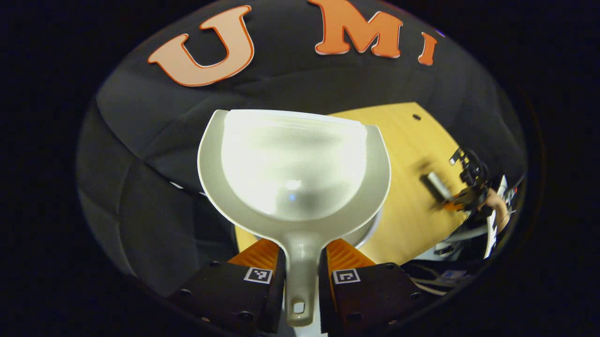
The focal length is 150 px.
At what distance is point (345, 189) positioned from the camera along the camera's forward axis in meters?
0.156

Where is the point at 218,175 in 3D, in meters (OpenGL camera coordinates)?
(-0.078, -0.005, -0.130)

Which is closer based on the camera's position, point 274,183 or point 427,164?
point 274,183

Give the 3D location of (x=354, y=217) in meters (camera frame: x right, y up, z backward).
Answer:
(0.050, -0.049, -0.124)

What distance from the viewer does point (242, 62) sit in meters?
0.305

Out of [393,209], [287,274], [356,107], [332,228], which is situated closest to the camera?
[287,274]

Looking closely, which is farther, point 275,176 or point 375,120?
point 375,120

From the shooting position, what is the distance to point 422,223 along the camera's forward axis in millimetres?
370

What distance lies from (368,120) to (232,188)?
699mm

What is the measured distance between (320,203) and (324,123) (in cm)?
9.9

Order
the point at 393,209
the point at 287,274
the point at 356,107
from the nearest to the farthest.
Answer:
the point at 287,274, the point at 393,209, the point at 356,107

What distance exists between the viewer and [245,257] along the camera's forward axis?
0.083 meters

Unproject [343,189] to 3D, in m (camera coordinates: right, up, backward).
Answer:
(0.047, -0.023, -0.156)

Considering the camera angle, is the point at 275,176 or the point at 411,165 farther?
the point at 411,165

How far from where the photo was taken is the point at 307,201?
0.490 feet

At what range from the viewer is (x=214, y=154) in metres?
0.132

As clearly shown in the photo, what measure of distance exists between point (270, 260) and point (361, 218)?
8.5 centimetres

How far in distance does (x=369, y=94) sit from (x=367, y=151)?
534 mm

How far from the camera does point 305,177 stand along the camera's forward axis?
0.515 ft

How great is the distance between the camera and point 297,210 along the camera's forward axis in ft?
0.473

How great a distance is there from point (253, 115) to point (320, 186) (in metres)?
0.115

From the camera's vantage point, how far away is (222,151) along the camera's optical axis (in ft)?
0.471

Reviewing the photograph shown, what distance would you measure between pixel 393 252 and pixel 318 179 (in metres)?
0.449
